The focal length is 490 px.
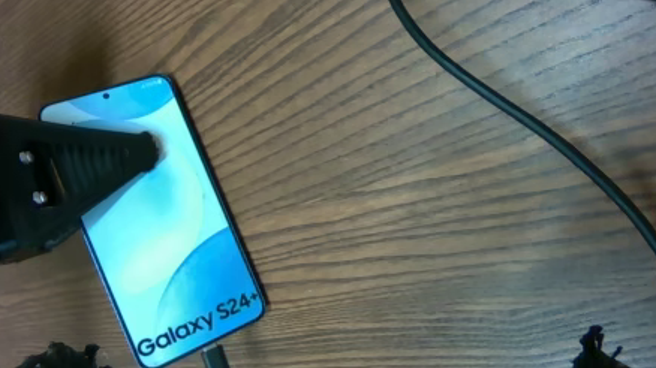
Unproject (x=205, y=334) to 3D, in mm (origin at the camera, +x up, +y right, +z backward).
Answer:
(-88, -71, -281)

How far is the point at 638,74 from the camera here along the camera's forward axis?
182 millimetres

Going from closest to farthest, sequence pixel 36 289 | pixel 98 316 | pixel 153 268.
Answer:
pixel 153 268, pixel 98 316, pixel 36 289

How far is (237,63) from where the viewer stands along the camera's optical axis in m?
0.27

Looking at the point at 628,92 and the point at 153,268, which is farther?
the point at 153,268

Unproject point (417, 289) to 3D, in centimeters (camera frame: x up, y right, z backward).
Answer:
(-5.3, 4.5, -24.2)

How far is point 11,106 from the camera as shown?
0.39 m

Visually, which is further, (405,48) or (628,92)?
(405,48)

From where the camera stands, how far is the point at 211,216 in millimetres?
286

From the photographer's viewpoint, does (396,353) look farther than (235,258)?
No

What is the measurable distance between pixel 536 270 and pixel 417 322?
0.07 metres

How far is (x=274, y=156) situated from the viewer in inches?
10.66

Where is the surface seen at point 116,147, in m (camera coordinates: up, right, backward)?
(0.020, -0.115, -0.266)

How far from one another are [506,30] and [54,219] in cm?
22.9

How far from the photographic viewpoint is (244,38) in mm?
268

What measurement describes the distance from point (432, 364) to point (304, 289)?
80 mm

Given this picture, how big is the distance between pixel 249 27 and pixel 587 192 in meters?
0.19

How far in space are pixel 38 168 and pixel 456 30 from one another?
0.699ft

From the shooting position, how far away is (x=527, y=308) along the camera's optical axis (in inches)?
8.53

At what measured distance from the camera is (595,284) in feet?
0.66

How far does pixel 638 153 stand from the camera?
0.19 meters

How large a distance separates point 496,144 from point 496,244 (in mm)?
46

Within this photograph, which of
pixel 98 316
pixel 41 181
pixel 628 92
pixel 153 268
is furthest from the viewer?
pixel 98 316
